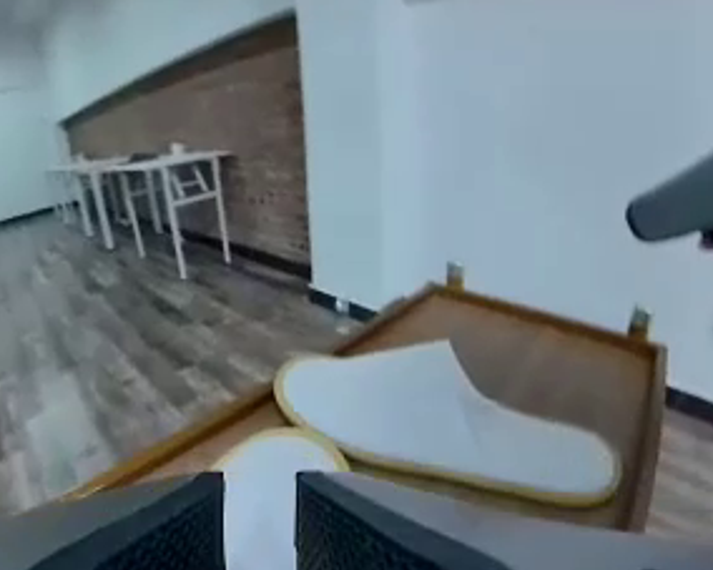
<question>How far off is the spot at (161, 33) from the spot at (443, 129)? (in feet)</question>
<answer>Roughly 6.8 feet in a straight line.</answer>
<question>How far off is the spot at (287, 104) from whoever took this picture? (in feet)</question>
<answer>6.1 feet or so.</answer>
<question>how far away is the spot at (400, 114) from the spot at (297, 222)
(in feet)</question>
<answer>Roughly 3.0 feet.</answer>
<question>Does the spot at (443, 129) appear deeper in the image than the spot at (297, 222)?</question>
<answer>nope</answer>
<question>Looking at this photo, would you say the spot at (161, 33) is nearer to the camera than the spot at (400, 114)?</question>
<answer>nope</answer>
